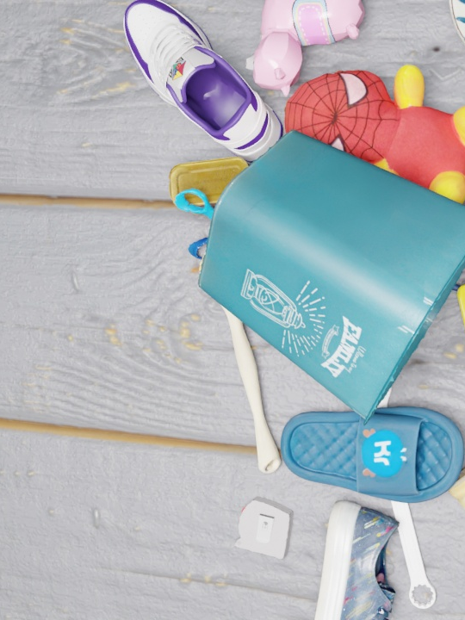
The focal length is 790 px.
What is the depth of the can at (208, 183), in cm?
90.5
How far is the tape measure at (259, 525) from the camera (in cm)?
91.0
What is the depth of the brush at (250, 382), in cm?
90.1
